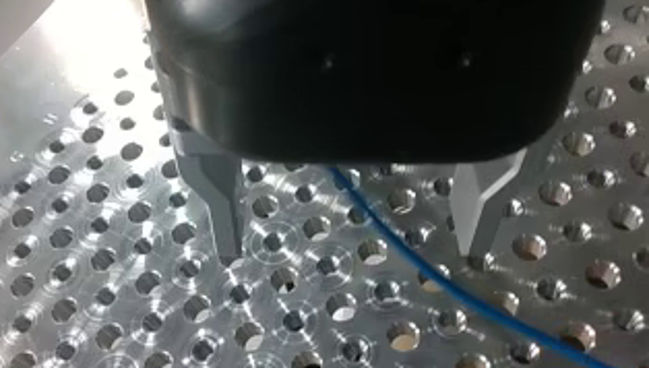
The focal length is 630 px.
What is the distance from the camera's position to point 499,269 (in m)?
0.181

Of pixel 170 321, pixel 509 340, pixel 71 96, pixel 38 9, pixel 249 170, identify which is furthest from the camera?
pixel 38 9

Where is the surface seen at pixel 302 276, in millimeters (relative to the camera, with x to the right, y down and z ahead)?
(-7, 28, 191)

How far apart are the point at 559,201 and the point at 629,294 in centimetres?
3.4

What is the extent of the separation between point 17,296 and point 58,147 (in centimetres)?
6.2

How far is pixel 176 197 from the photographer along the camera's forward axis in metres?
0.216

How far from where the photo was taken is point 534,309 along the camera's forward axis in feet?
0.569

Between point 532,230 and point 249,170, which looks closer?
point 532,230

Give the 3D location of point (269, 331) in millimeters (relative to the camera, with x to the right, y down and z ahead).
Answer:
(-16, 44, 183)

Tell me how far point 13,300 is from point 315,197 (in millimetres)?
106

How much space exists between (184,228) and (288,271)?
4.1 centimetres

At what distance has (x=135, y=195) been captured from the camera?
0.721 ft

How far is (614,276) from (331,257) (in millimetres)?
79

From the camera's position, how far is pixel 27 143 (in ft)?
0.797

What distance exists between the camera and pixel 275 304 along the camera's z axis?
187 mm

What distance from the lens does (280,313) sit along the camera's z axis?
0.185 metres

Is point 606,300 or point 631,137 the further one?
point 631,137

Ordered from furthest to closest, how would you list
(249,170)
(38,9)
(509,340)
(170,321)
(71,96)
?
1. (38,9)
2. (71,96)
3. (249,170)
4. (170,321)
5. (509,340)

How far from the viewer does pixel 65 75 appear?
0.857 ft

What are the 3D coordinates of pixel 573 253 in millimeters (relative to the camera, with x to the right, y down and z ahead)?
(70, 20, 180)

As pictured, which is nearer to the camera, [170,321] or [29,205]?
[170,321]

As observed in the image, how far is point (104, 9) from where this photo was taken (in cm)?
28.0

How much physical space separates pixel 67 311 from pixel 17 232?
0.135 ft
